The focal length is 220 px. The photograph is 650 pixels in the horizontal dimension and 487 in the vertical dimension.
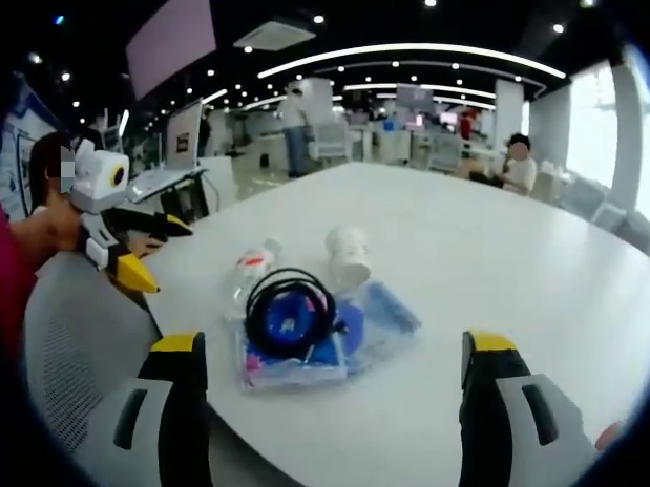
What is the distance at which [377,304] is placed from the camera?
0.276 meters

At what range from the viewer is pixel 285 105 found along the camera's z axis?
331.0 cm

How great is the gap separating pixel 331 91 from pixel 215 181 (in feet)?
15.776

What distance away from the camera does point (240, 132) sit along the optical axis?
4896 mm

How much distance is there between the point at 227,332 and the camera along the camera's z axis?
0.265m

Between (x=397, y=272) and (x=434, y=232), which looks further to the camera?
(x=434, y=232)

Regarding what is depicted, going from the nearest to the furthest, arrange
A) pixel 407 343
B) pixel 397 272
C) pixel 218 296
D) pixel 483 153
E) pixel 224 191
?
pixel 407 343 < pixel 218 296 < pixel 397 272 < pixel 224 191 < pixel 483 153

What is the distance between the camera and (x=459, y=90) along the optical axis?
4.010 meters

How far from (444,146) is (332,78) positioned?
405.1 cm

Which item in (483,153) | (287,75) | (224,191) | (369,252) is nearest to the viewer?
(369,252)

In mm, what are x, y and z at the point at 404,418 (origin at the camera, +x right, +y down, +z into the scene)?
(76, 172, 158)

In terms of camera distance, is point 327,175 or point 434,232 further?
point 327,175

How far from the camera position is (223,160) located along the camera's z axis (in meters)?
1.903

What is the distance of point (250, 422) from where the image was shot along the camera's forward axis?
16.0 centimetres

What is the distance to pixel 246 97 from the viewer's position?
14.986 feet

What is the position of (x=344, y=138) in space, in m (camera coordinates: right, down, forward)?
(0.264, -1.425, 2.770)

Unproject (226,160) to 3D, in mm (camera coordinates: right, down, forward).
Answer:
(-969, -809, 1920)

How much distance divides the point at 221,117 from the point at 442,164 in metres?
5.181

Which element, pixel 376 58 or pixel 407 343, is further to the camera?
pixel 376 58

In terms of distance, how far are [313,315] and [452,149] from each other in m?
3.159

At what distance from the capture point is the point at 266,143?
485.7 centimetres

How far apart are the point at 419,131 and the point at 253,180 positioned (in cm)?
308.8

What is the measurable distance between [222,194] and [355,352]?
2122mm
